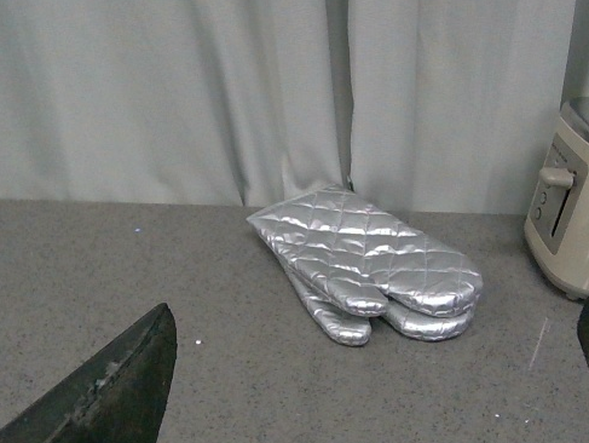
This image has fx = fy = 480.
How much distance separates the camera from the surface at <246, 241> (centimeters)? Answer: 62.8
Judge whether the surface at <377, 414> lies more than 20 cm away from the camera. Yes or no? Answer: yes
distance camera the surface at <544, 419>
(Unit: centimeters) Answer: 39.2
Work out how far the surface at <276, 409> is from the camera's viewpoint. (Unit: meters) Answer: 0.410
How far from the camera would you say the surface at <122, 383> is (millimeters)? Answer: 78
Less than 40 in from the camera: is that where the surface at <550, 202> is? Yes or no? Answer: yes
